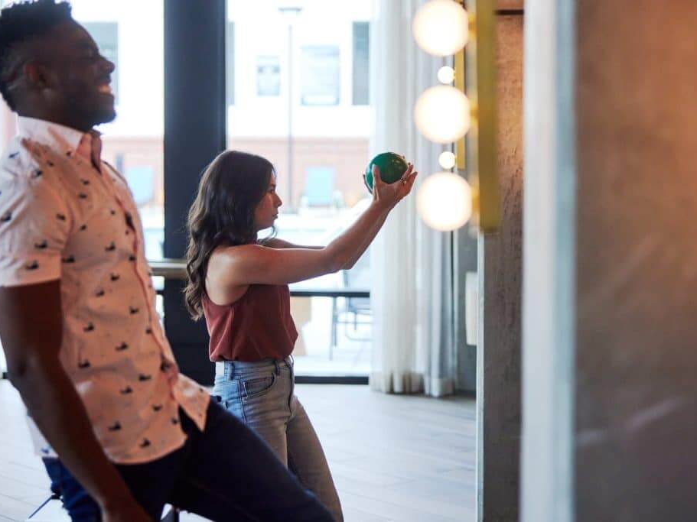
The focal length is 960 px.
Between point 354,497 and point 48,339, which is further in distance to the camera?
point 354,497

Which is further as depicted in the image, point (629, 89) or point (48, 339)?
point (48, 339)

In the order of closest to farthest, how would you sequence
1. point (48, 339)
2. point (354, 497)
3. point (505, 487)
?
1. point (48, 339)
2. point (505, 487)
3. point (354, 497)

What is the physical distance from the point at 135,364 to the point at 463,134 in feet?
5.30

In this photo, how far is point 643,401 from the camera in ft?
3.23

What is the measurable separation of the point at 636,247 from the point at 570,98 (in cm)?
17

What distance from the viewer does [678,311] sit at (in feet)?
3.25

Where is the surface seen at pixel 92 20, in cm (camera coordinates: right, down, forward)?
(-161, -152, 599)

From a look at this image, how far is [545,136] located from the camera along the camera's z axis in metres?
1.04

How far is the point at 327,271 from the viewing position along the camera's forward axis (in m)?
2.36

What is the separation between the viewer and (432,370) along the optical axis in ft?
18.2

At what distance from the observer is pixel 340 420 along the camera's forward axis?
191 inches

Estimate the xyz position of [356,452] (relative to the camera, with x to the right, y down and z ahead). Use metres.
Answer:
(0.03, 0.85, 4.21)

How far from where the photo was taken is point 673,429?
988 mm

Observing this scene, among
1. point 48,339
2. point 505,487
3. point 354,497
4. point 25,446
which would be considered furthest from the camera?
point 25,446

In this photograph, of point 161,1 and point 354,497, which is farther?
point 161,1

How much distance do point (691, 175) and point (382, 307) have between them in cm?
466

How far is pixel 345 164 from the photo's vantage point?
594 centimetres

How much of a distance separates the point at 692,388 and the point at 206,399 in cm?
81

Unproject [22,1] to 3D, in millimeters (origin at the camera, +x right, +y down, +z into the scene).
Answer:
(-487, -388, 1418)

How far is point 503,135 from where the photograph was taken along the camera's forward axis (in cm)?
245

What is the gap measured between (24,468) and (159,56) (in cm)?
295

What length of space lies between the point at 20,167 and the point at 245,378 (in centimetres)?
104
